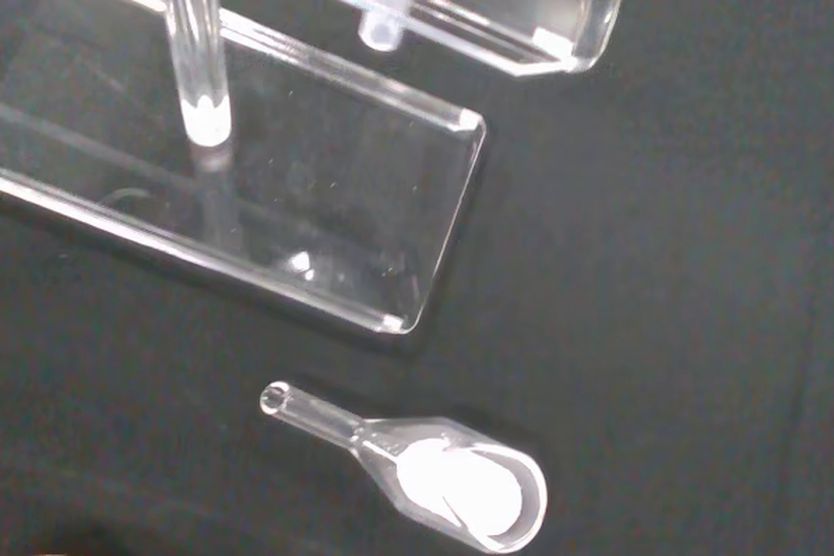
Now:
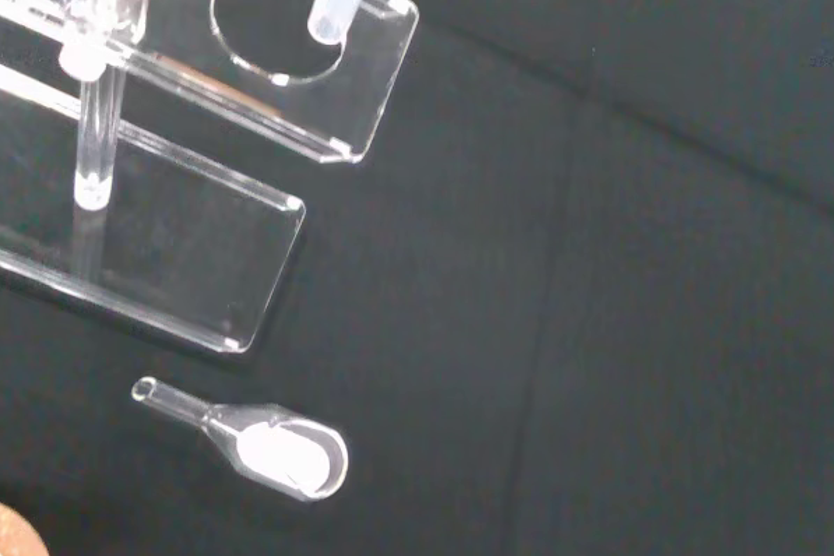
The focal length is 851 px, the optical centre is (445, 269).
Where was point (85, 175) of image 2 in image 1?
[193, 99]
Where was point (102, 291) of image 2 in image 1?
[226, 257]
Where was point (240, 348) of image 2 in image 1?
[404, 328]
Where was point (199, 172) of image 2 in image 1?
[346, 85]
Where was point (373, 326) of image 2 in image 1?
[583, 294]
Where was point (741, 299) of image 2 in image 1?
out of view
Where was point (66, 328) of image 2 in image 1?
[179, 308]
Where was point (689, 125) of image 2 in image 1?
out of view
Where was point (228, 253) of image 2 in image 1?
[386, 197]
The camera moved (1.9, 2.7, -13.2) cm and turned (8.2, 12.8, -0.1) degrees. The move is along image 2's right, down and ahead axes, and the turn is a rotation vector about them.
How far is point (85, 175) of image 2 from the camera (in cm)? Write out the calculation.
Same point in image 1: (193, 99)
Lens distortion: small
With the camera's turn undone = (193, 99) rotated by (-8.2, -12.8, 0.1) degrees = (-25, 212)
Shift in x = -25 − 85 = -110 px
Pixels from centre = -25 − 445 = -470 px
Depth = (focal length × move right − pixels from centre × move ahead) ÷ shift = (851 × 1.9 − (-470) × (-13.2)) ÷ (-110) = (1616.9 − 6204) ÷ (-110) = -4587.1 ÷ (-110) = 41.7 cm
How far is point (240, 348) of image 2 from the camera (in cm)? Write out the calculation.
Same point in image 1: (404, 328)
Lens distortion: small
With the camera's turn undone = (404, 328) rotated by (-8.2, -12.8, 0.1) degrees = (205, 457)
Shift in y = 457 − 348 = 109 px
Pixels from centre = 457 − 269 = 188 px
Depth = (focal length × move down − pixels from centre × move ahead) ÷ shift = (851 × 2.7 − 188 × (-13.2)) ÷ 109 = (2297.7 − (-2481.6)) ÷ 109 = 4779.3 ÷ 109 = 43.8 cm
